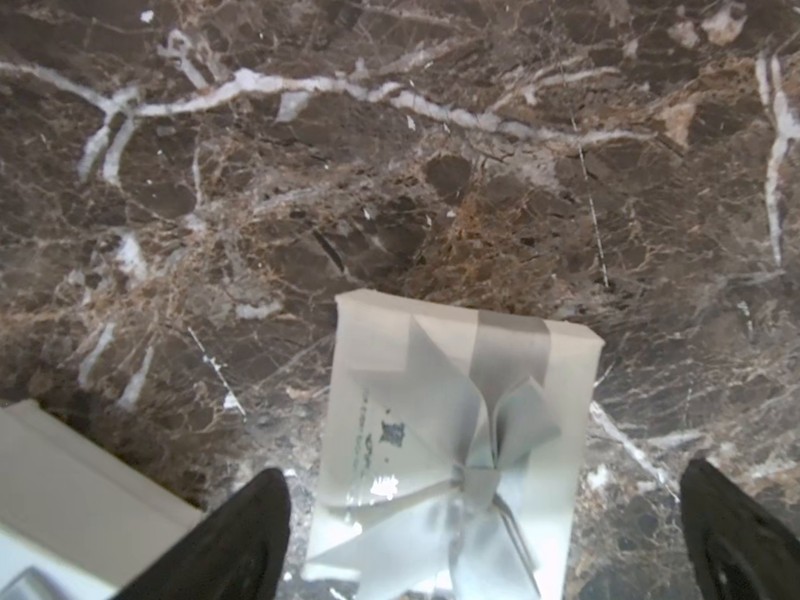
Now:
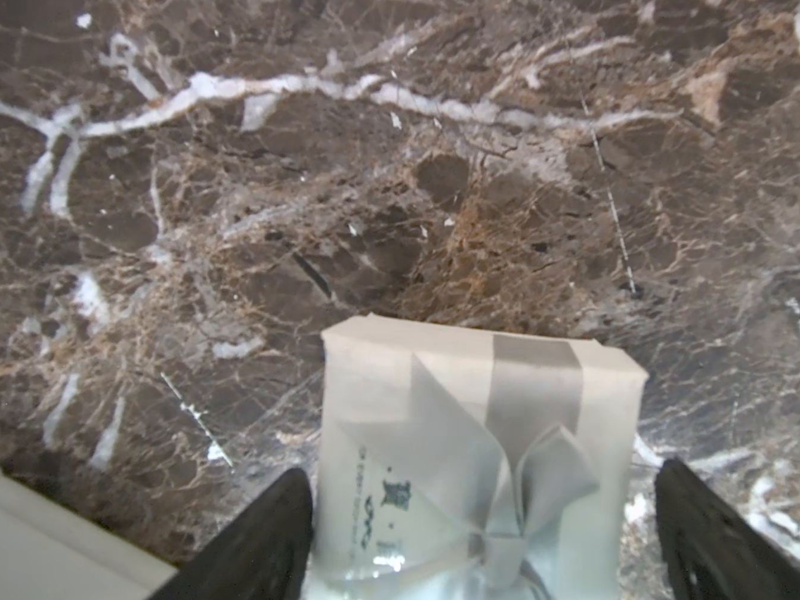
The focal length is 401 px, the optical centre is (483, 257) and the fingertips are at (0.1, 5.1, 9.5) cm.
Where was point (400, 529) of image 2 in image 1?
[394, 463]
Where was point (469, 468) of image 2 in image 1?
[454, 411]
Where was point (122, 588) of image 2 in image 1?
[143, 512]
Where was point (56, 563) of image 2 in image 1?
[88, 485]
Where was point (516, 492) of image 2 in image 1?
[492, 432]
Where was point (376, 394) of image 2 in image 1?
[379, 348]
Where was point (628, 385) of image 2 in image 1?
[588, 349]
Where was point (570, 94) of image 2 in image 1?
[562, 112]
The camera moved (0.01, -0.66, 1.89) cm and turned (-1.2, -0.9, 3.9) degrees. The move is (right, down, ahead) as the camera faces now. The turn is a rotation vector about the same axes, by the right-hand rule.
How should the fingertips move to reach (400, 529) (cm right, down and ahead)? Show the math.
Match in image 1: (394, 463)
Lens distortion: small
With the camera's turn undone = (394, 463) rotated by (1.2, 0.9, -3.9) degrees = (415, 457)
Disparity in y = 457 - 529 = -72 px
Pixels from centre = 457 - 257 = 200 px
Depth = (focal length × move down - pixels from centre × move ahead) / disparity = (401 × (-0.66) - 200 × 1.89) / (-72) = (-264.66 - 378) / (-72) = -642.66 / (-72) = 8.9 cm
Right of the camera ≈ -1.9 cm
Down from the camera ≈ 5.7 cm
Offset = (right, down, depth) - fingertips = (-1.9, 5.7, 8.9) - (0.1, 5.1, 9.5) = (-2.0, 0.6, -0.6) cm
Is that point where the fingertips would close? yes
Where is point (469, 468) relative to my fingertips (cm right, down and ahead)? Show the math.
Match in image 1: (454, 411)
Lens distortion: small
With the camera's turn undone = (454, 411) rotated by (1.2, 0.9, -3.9) degrees = (471, 403)
Disparity in y = 403 - 468 = -65 px
Pixels from centre = 403 - 257 = 146 px
Depth = (focal length × move down - pixels from centre × move ahead) / disparity = (401 × (-0.66) - 146 × 1.89) / (-65) = (-264.66 - 275.94) / (-65) = -540.6 / (-65) = 8.3 cm
Right of the camera ≈ -0.3 cm
Down from the camera ≈ 4.1 cm
Offset = (right, down, depth) - fingertips = (-0.3, 4.1, 8.3) - (0.1, 5.1, 9.5) = (-0.4, -1.0, -1.2) cm
Is that point where the fingertips would close? maybe
